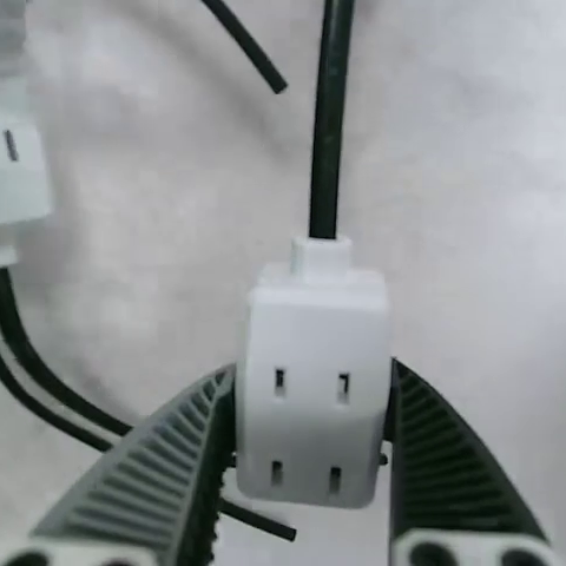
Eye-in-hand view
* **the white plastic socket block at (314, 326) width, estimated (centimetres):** 3
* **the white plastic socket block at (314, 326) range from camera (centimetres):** 11
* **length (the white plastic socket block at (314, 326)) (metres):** 0.06
